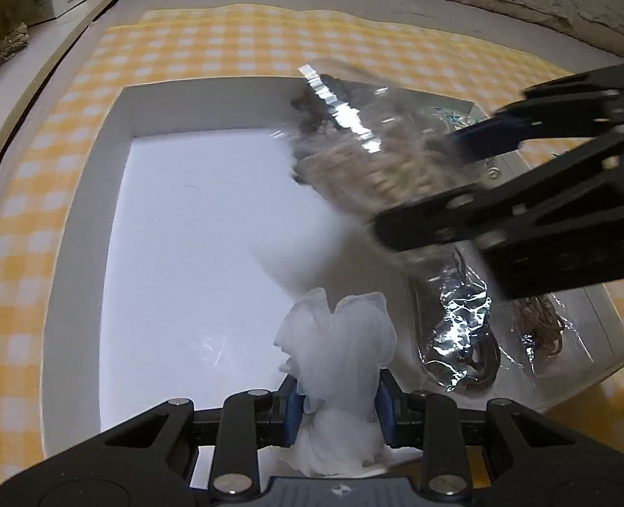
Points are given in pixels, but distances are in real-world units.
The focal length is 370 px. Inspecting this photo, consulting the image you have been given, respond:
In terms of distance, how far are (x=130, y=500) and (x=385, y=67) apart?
1.595 ft

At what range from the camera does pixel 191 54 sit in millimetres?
371

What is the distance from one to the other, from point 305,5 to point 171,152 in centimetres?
45.4

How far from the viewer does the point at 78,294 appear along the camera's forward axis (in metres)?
0.156

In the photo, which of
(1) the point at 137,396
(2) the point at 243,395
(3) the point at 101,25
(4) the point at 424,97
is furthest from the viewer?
(3) the point at 101,25

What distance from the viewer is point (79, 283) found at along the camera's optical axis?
0.160 m

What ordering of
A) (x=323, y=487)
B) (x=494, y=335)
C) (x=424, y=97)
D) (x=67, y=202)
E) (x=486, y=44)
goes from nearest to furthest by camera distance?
(x=323, y=487) < (x=494, y=335) < (x=67, y=202) < (x=424, y=97) < (x=486, y=44)

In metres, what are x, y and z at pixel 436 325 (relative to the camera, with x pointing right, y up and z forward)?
(0.072, -0.041, 0.199)

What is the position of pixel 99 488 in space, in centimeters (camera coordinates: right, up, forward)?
(-4.1, -4.2, 4.9)

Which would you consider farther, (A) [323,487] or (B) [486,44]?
(B) [486,44]

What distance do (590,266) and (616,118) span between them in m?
0.071

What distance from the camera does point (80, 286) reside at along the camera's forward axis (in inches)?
6.31

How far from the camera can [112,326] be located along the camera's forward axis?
0.176m

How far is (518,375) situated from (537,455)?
6.19 inches

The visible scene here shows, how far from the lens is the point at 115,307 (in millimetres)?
183

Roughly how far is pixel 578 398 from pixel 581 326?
0.054 metres

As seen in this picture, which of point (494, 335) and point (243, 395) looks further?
point (494, 335)

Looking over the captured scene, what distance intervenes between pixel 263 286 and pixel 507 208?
0.143 meters

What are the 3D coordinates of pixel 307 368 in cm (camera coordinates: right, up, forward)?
(-0.2, -4.0, 12.3)

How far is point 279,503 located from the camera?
0.169 feet

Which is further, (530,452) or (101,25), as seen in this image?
(101,25)

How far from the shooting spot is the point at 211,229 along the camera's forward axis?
0.737ft

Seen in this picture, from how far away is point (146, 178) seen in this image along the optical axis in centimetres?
24.4
